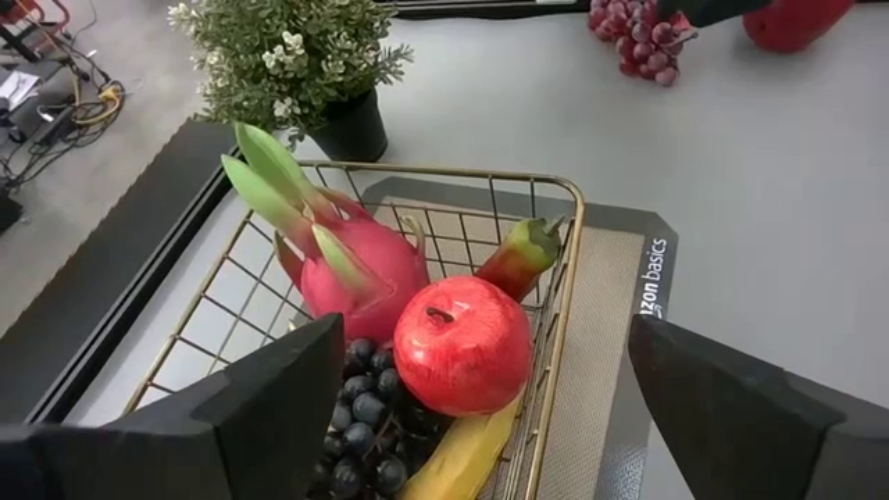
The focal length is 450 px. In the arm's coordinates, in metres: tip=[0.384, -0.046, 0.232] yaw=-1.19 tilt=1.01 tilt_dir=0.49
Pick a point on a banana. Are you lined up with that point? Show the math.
Banana: pixel (459, 452)
Where the gripper would land if lowered vertically: (527, 493)
Gap right in the picture ≈ -0.037 m
Gap up in the picture ≈ 0.017 m
Picture right, in the arm's axes = (cos(yaw), sin(yaw)) = (cos(-1.19), sin(-1.19)) = (0.372, -0.928)
Picture up, in the arm's axes = (-sin(yaw), cos(yaw)) = (0.928, 0.372)
Move = gap right × picture right + gap up × picture up = -0.037 × (0.372, -0.928) + 0.017 × (0.928, 0.372) = (0.002, 0.041) m
New position = tip + move = (0.384, -0.046) + (0.002, 0.041) = (0.386, -0.005) m
Length of the move = √(0.002² + 0.041²) = 0.041 m
Lined up (within 0.02 m)? 0.041 ≥ 0.02, so no
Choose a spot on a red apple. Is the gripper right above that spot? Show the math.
Red apple: pixel (463, 345)
Where the gripper would land if lowered vertically: (527, 493)
Gap right in the picture ≈ -0.024 m
Gap up in the picture ≈ 0.054 m
Picture right, in the arm's axes = (cos(yaw), sin(yaw)) = (cos(-1.19), sin(-1.19)) = (0.372, -0.928)
Picture up, in the arm's axes = (-sin(yaw), cos(yaw)) = (0.928, 0.372)
Move = gap right × picture right + gap up × picture up = -0.024 × (0.372, -0.928) + 0.054 × (0.928, 0.372) = (0.041, 0.042) m
New position = tip + move = (0.384, -0.046) + (0.041, 0.042) = (0.425, -0.004) m
Length of the move = √(0.041² + 0.042²) = 0.059 m
Lined up (within 0.02 m)? 0.059 ≥ 0.02, so no
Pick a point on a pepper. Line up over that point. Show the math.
Pepper: pixel (521, 256)
Where the gripper would land if lowered vertically: (527, 493)
Gap right in the picture ≈ 0.012 m
Gap up in the picture ≈ 0.107 m
Picture right, in the arm's axes = (cos(yaw), sin(yaw)) = (cos(-1.19), sin(-1.19)) = (0.372, -0.928)
Picture up, in the arm's axes = (-sin(yaw), cos(yaw)) = (0.928, 0.372)
Move = gap right × picture right + gap up × picture up = 0.012 × (0.372, -0.928) + 0.107 × (0.928, 0.372) = (0.104, 0.029) m
New position = tip + move = (0.384, -0.046) + (0.104, 0.029) = (0.488, -0.017) m
Length of the move = √(0.104² + 0.029²) = 0.108 m
Lined up to begin with (within 0.02 m)? 0.108 ≥ 0.02, so no
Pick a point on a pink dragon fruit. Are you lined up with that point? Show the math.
Pink dragon fruit: pixel (353, 271)
Where the gripper would land if lowered vertically: (527, 493)
Gap right in the picture ≈ -0.089 m
Gap up in the picture ≈ 0.106 m
Picture right, in the arm's axes = (cos(yaw), sin(yaw)) = (cos(-1.19), sin(-1.19)) = (0.372, -0.928)
Picture up, in the arm's axes = (-sin(yaw), cos(yaw)) = (0.928, 0.372)
Move = gap right × picture right + gap up × picture up = -0.089 × (0.372, -0.928) + 0.106 × (0.928, 0.372) = (0.065, 0.122) m
New position = tip + move = (0.384, -0.046) + (0.065, 0.122) = (0.449, 0.076) m
Length of the move = √(0.065² + 0.122²) = 0.138 m
Lined up (within 0.02 m)? 0.138 ≥ 0.02, so no
